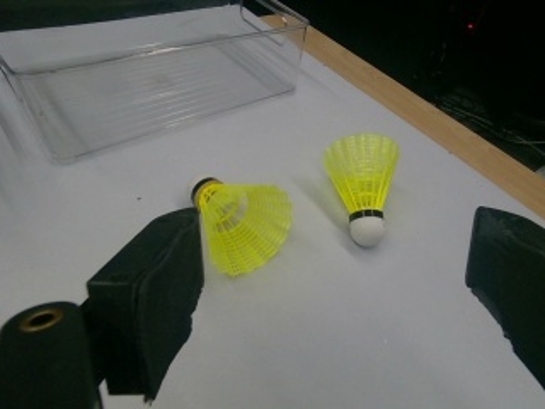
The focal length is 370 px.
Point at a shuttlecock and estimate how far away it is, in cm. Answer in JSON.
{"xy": [361, 155], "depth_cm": 28.5}
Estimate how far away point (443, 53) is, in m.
1.694
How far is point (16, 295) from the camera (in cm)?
21.8
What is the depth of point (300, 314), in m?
0.242
